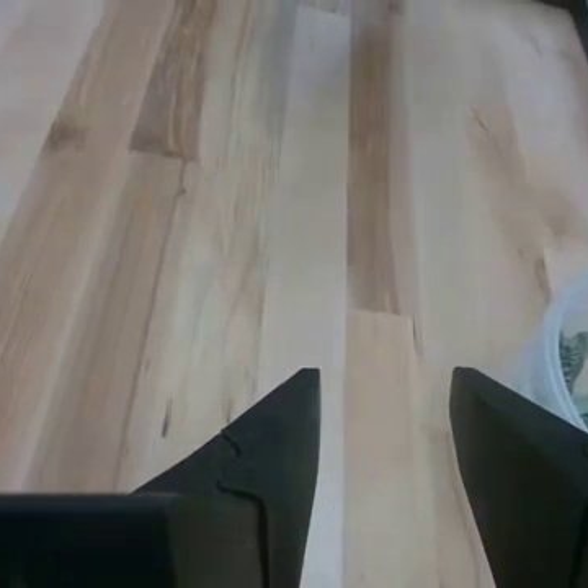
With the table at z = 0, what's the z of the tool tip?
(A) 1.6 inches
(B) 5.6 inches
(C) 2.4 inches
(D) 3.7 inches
(B) 5.6 inches
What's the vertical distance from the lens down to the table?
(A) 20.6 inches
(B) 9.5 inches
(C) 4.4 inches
(B) 9.5 inches
